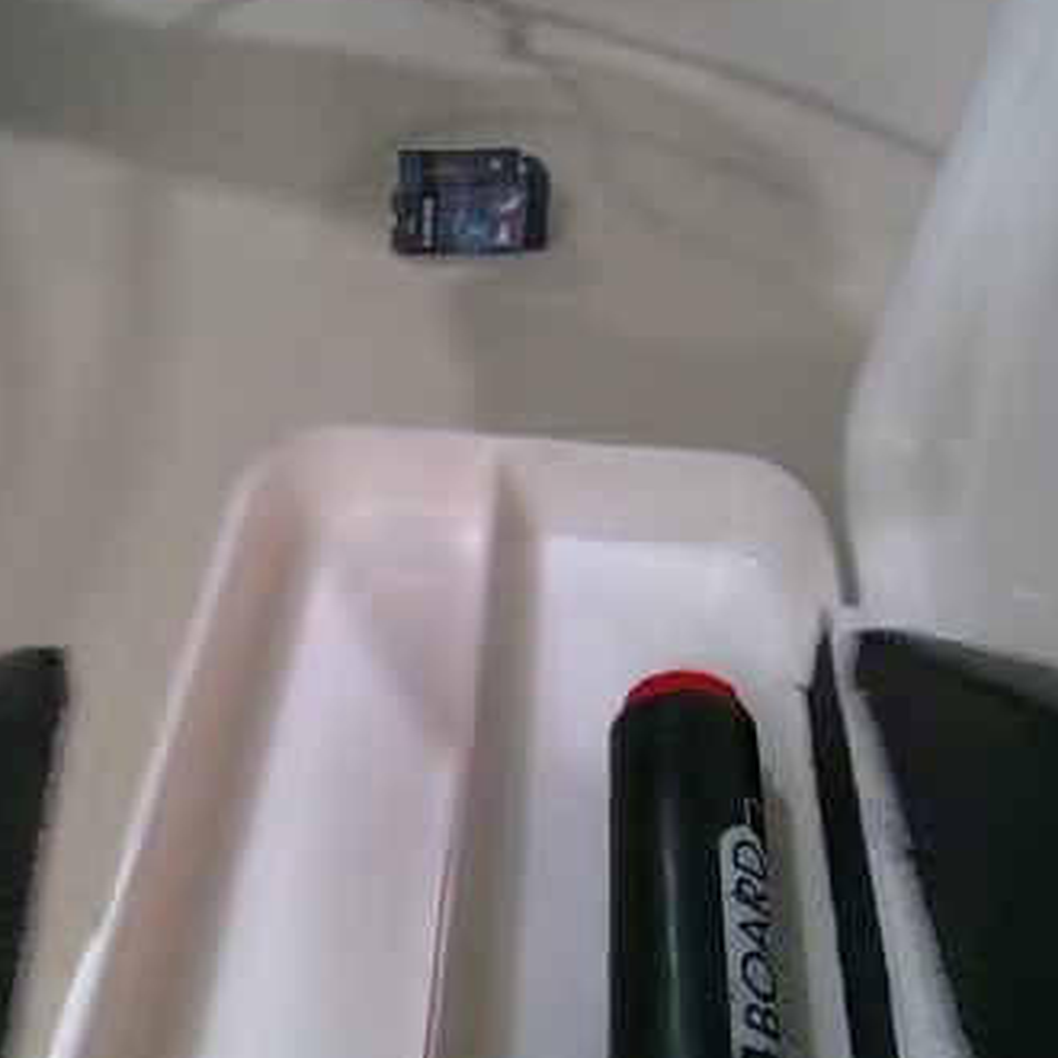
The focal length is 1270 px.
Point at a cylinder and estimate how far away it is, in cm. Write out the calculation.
Pixel: (687, 1011)
Edges: (610, 1024), (786, 1015)
Size in the image = sqrt((786 - 610)^2 + (1024 - 1015)^2) = 176 px
Physical size: about 1.8 cm
Distance from the camera = focal length * physical size / size in the image = 1270 * 1.8 / 176 = 13.0 cm
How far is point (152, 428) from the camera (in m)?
0.206
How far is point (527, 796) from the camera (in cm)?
15.9
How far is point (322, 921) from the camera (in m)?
0.148
